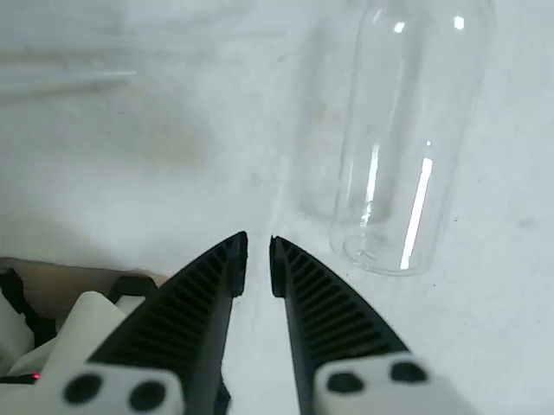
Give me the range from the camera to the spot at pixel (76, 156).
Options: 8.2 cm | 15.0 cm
15.0 cm
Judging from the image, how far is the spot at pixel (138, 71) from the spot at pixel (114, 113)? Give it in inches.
0.7 in
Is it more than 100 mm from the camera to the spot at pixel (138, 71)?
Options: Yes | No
Yes
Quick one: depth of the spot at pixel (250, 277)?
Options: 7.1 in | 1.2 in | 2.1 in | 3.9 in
7.1 in
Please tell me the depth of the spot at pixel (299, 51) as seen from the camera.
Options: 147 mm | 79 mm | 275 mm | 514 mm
147 mm
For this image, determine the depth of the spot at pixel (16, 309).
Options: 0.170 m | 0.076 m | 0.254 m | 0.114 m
0.170 m
